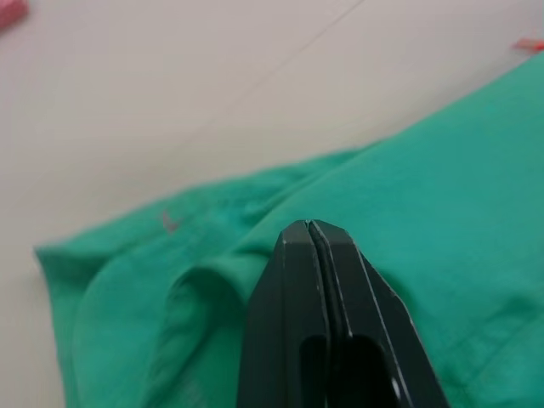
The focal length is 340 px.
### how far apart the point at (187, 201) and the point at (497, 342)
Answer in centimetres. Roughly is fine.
Around 11 cm.

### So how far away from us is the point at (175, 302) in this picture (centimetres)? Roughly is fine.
That's 9 cm.

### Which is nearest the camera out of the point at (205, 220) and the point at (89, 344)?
I'd say the point at (89, 344).

